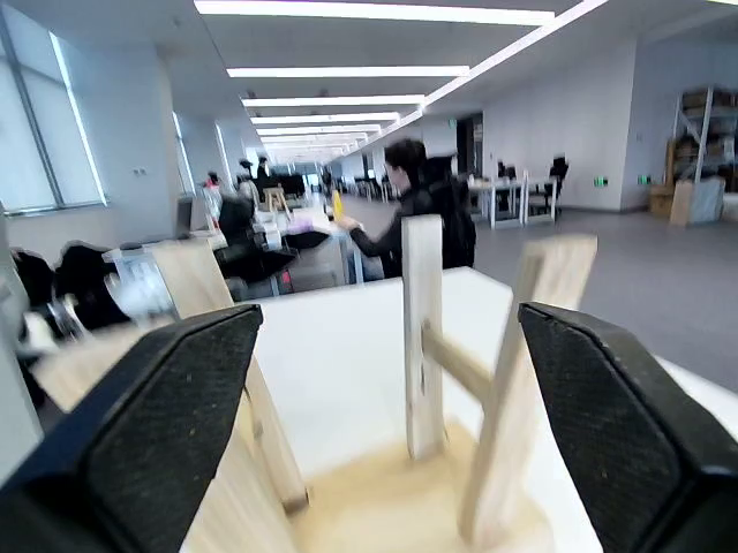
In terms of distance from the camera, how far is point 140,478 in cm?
6.1

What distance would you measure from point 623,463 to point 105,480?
8.7 cm

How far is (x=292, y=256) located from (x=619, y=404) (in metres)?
0.39

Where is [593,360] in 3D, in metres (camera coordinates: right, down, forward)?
(0.040, 0.013, 0.067)

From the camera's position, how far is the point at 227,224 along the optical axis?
0.39m

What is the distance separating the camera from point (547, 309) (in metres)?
0.09

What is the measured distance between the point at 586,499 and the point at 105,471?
8.8 cm

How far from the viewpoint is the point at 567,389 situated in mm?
76

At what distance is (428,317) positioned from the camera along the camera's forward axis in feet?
0.98

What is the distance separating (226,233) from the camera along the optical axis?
392mm

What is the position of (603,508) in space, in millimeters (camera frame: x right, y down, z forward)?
(40, 40, 64)

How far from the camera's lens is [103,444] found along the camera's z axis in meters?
0.06

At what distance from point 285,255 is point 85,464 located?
37.5cm

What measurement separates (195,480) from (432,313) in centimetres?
24.2

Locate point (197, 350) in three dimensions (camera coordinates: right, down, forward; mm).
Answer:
(-39, 12, 73)

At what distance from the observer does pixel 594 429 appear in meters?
0.07

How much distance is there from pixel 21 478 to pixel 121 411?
0.57 inches

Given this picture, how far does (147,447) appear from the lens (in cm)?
6.1
